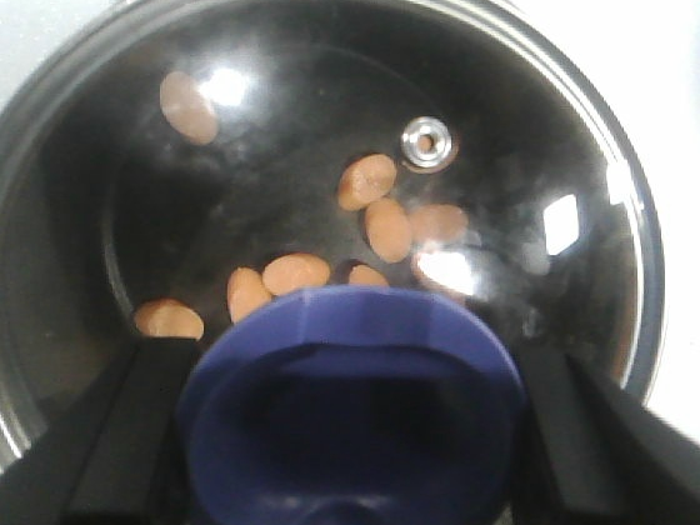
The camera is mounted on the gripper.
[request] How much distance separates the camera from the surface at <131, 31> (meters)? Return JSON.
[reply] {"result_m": 0.144}
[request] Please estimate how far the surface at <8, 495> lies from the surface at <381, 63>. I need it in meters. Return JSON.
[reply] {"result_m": 0.188}
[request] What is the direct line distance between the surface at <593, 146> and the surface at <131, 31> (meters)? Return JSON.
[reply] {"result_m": 0.123}
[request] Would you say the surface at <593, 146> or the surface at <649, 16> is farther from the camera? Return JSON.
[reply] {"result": "surface at <649, 16>"}
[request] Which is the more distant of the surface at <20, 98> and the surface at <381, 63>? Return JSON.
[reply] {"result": "surface at <381, 63>"}
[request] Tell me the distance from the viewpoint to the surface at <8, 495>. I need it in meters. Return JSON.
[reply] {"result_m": 0.072}
